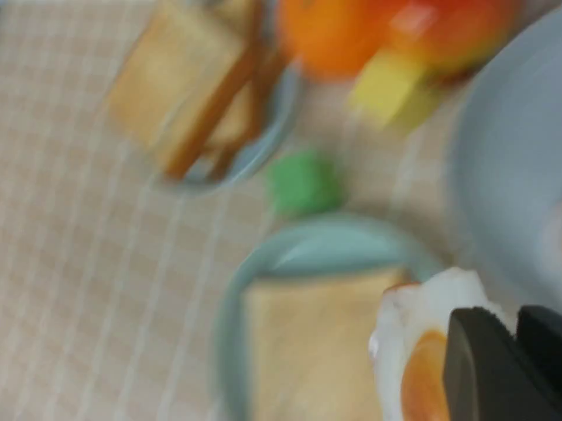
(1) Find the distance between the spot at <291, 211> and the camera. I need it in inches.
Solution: It's roughly 14.0 inches from the lens.
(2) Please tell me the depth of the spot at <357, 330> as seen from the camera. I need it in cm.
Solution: I'd estimate 29.9 centimetres.
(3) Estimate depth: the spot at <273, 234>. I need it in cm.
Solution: Approximately 40.2 centimetres.
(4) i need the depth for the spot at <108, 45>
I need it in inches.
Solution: Depth: 23.4 inches.
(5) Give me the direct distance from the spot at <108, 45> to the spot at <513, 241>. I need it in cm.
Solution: It comes to 48.6 centimetres.
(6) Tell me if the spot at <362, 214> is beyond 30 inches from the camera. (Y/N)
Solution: N.
